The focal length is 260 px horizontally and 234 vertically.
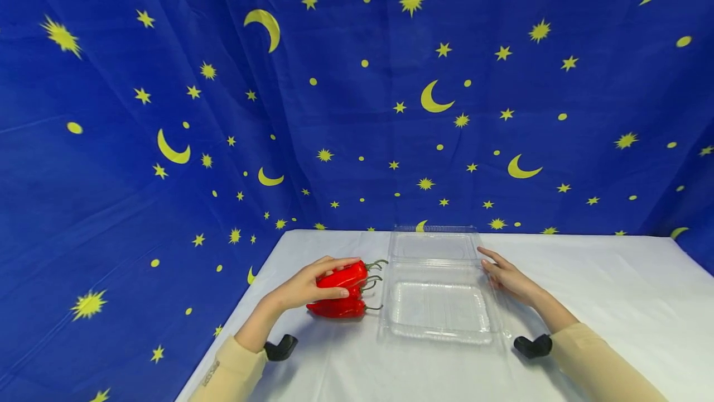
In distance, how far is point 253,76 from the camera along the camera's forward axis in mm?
539

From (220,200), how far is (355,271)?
1.108 ft

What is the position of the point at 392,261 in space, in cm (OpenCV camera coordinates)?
(8.5, 17.1, 67.6)

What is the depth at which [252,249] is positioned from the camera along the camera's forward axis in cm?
66.6

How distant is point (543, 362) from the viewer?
44.4 cm

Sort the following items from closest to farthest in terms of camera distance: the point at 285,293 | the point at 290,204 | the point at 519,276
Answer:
1. the point at 285,293
2. the point at 519,276
3. the point at 290,204

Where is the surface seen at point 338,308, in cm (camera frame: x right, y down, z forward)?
(-4.3, 25.6, 56.5)

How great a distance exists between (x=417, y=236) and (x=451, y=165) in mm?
238

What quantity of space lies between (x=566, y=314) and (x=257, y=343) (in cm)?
47.8

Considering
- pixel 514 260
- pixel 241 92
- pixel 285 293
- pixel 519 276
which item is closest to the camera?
pixel 285 293

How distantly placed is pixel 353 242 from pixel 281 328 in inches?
11.85

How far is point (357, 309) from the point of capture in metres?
0.558

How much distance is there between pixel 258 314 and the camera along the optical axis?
389mm

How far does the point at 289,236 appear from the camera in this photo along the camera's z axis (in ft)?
2.725

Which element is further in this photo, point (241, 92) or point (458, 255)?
point (458, 255)

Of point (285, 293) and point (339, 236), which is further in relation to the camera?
point (339, 236)

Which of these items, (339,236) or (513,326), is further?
(339,236)

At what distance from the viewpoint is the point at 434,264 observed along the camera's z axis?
0.650 meters

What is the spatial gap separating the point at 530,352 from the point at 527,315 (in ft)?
0.364

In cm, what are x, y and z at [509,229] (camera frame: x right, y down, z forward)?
(40.2, 8.6, 70.6)

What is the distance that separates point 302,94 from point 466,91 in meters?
0.339

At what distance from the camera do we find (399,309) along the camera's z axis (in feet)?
1.829

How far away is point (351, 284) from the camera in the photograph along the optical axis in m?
0.433
